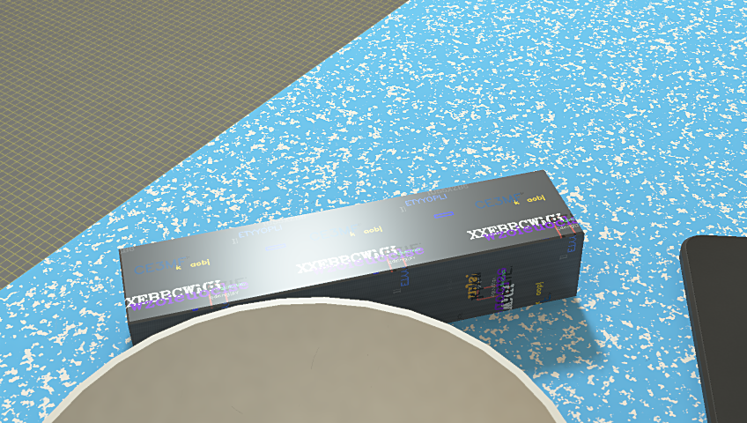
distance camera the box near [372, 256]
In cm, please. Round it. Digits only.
43
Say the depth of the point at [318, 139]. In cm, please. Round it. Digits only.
55
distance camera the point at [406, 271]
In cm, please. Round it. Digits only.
42
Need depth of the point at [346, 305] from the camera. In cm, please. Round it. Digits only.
38
